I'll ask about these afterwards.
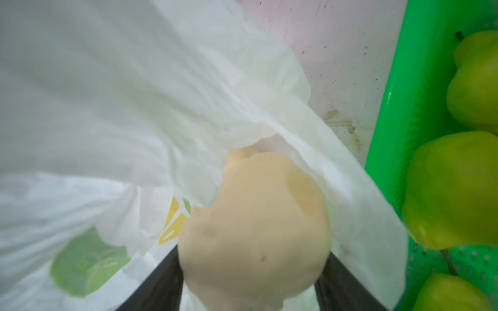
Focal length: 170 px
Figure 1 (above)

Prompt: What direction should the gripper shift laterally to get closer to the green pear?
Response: Right

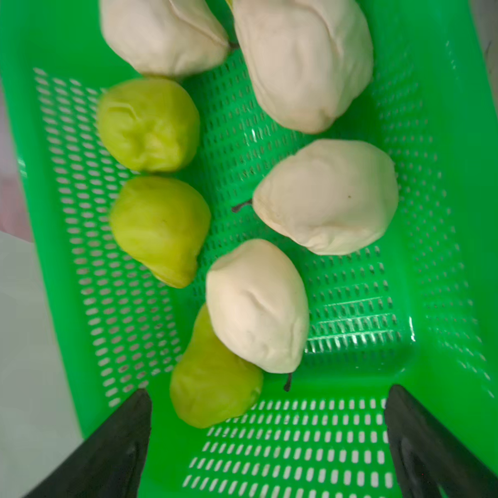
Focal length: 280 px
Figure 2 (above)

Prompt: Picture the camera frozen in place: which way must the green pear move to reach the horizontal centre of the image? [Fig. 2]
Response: Right

